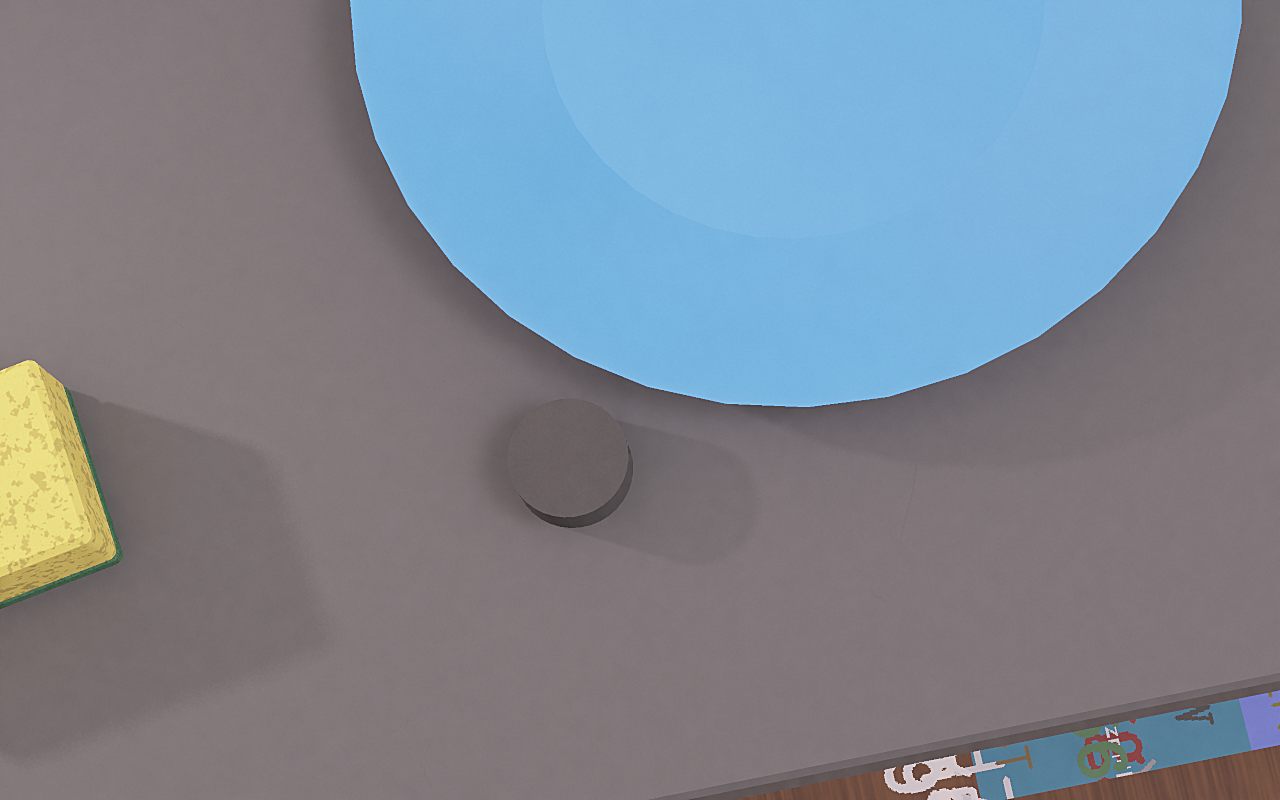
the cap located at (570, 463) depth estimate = 713 millimetres
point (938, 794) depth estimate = 1359 millimetres
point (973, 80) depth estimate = 744 millimetres
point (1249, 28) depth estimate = 745 millimetres
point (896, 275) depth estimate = 725 millimetres
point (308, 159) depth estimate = 760 millimetres
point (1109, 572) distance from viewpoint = 709 millimetres
